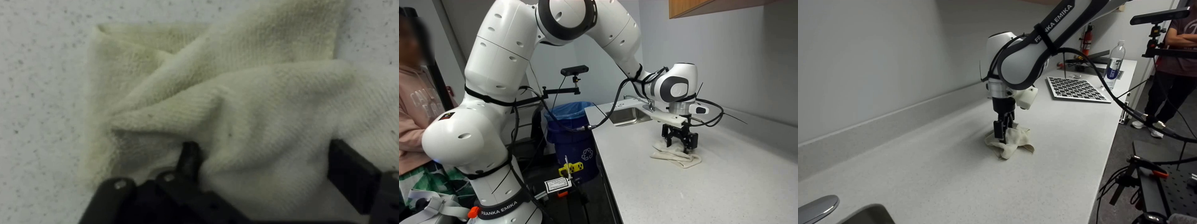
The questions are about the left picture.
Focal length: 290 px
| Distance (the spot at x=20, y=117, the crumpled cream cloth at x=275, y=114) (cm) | 13.4 |
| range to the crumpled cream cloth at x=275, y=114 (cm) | 14.1 |
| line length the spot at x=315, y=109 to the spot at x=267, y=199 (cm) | 5.3 |
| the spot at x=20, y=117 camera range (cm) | 15.7 |
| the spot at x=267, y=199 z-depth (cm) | 15.2 |
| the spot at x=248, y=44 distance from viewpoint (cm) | 14.1 |
